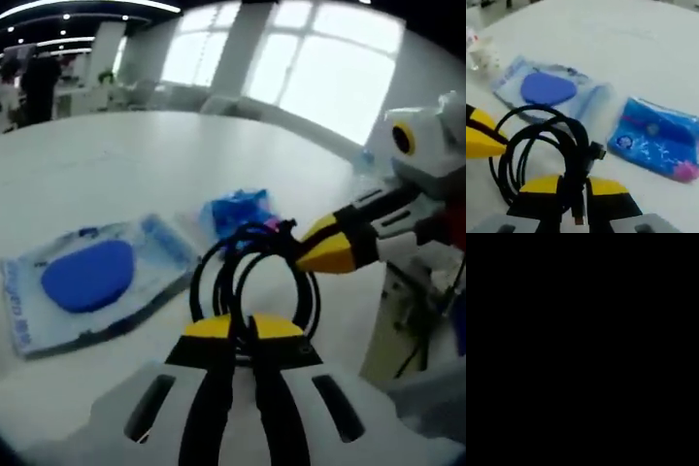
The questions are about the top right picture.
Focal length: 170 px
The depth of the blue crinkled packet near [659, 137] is 0.20 meters.
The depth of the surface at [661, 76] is 0.30 meters.
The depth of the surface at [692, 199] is 0.15 meters.
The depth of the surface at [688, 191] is 0.16 meters.
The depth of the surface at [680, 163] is 0.17 meters.
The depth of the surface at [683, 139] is 0.19 meters.
